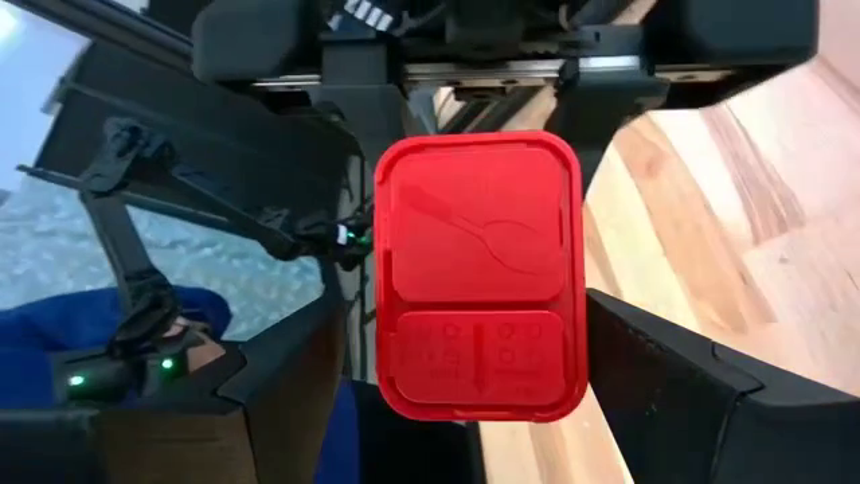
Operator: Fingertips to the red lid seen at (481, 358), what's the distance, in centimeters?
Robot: Around 1.6 centimeters, I'd say.
